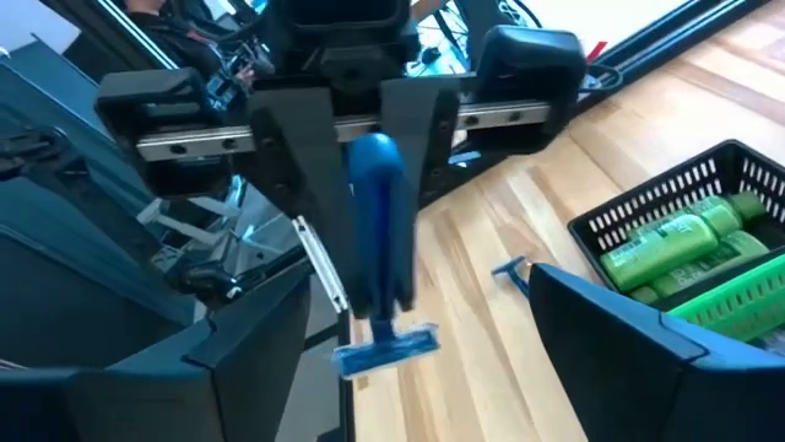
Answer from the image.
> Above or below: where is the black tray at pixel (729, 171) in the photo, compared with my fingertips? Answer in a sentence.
The black tray at pixel (729, 171) appears above the fingertips in the photo.
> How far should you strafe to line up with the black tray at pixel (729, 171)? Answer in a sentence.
Centering the tool tip on the black tray at pixel (729, 171) calls for a sideways translation of 28.9 cm right.
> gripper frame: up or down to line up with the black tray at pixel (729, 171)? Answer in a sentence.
In gripper coordinates, pointing straight at the black tray at pixel (729, 171) requires the gripper to move down.
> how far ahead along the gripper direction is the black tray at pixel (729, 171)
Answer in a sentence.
Depth-wise, along the approach, the black tray at pixel (729, 171) lies in front of the fingers by 24.8 cm.
